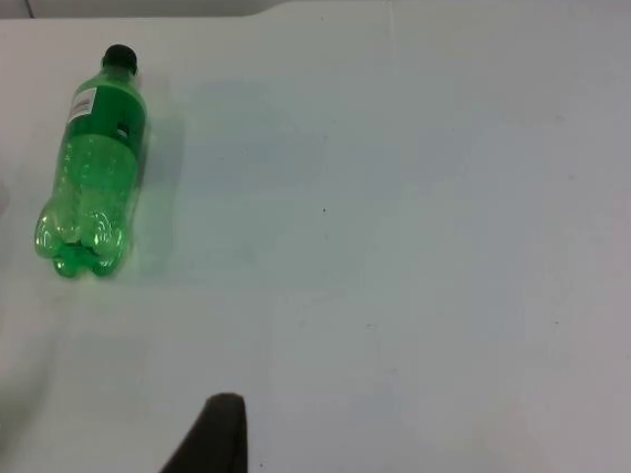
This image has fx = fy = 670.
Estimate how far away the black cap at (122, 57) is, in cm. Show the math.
Real size ≈ 2.8 cm
Edge pixels: (105, 53), (136, 61)
Apparent size = sqrt((136 - 105)^2 + (61 - 53)^2) = 32 px
Distance from the camera = focal length * real size / apparent size = 670 * 2.8 / 32 = 58.6 cm
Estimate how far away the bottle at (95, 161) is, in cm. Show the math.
Real size ≈ 5.9 cm
Edge pixels: (60, 151), (138, 173)
Apparent size = sqrt((138 - 60)^2 + (173 - 151)^2) = 81 px
Distance from the camera = focal length * real size / apparent size = 670 * 5.9 / 81 = 48.8 cm
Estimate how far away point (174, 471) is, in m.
0.086
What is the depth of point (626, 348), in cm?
44.1
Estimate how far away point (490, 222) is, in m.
0.515
